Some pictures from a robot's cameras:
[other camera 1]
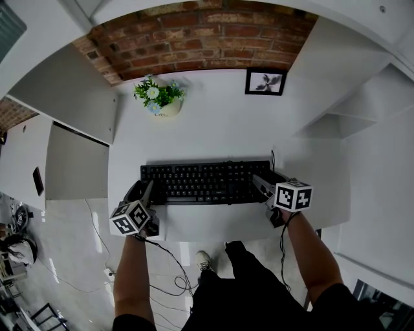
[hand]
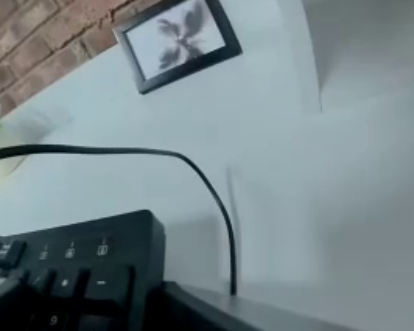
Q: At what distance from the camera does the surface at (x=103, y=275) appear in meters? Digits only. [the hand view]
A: 0.094
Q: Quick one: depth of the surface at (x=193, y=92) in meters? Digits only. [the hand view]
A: 0.301
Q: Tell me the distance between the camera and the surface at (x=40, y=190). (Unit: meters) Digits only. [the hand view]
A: 0.245
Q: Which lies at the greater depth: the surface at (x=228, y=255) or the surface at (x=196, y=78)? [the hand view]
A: surface at (x=196, y=78)
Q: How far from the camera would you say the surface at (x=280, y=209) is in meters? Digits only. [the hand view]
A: 0.157
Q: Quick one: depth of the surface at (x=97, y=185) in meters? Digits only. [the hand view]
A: 0.222
